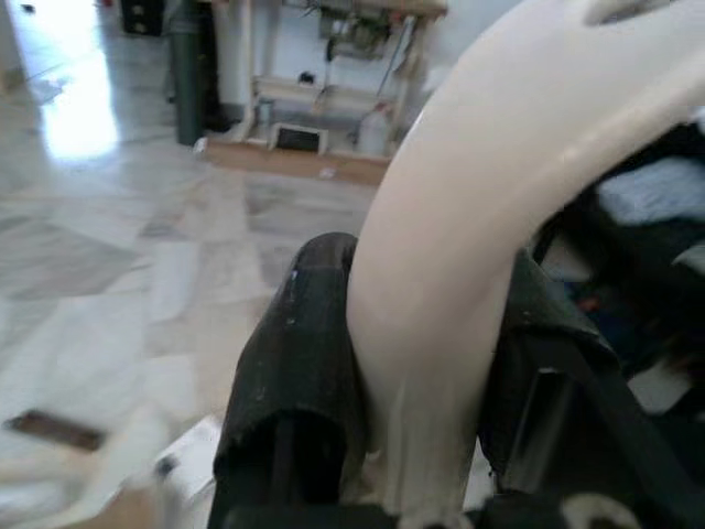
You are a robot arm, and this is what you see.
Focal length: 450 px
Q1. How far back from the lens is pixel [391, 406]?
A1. 0.066 meters

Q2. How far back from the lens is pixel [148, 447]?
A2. 0.888 meters

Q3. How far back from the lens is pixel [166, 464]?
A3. 0.841 meters

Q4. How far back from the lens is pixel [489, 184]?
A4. 0.081 meters

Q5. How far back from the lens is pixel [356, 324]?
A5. 0.066 meters

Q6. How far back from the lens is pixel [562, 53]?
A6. 0.076 meters

